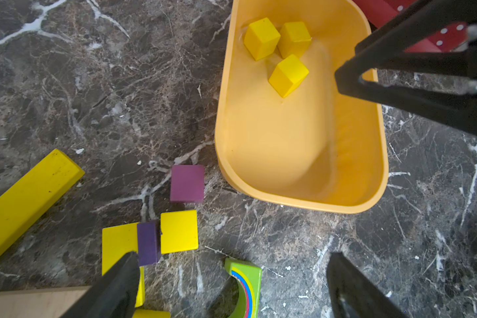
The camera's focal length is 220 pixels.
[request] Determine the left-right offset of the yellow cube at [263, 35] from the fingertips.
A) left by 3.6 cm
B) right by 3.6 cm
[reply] B) right by 3.6 cm
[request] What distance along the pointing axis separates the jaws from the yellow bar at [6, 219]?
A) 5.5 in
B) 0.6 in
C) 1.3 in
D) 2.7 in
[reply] D) 2.7 in
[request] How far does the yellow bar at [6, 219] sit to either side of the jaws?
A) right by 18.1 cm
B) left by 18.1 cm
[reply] B) left by 18.1 cm
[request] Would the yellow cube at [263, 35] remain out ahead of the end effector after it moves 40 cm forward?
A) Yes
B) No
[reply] B) No
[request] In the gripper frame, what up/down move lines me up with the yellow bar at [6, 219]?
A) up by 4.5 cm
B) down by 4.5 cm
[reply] B) down by 4.5 cm
